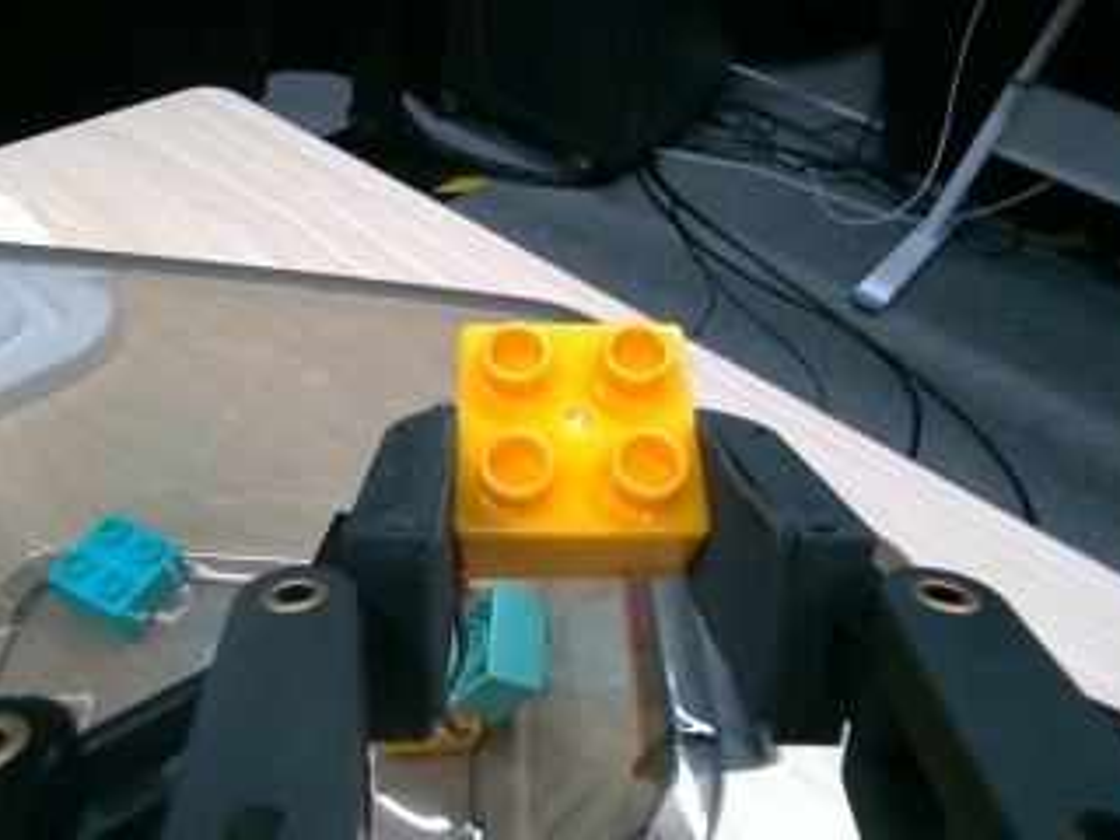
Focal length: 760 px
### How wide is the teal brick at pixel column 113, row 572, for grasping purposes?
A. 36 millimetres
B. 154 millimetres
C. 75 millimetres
A.

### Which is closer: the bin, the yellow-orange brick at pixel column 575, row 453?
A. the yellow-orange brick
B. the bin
A.

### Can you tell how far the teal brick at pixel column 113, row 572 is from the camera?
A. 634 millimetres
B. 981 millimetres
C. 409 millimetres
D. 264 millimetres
D.

